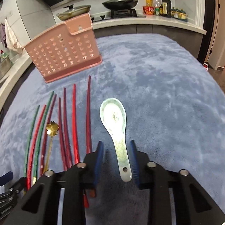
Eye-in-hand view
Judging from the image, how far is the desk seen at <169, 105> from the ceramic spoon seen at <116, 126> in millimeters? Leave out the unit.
95
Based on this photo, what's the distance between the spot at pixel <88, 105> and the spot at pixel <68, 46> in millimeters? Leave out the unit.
156
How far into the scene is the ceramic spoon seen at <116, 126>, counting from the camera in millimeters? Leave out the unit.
153
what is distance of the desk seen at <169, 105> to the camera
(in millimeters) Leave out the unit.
164
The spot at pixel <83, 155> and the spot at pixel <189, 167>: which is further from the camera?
spot at pixel <83, 155>
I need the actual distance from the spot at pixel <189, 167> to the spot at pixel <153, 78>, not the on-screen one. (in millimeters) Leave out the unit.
175
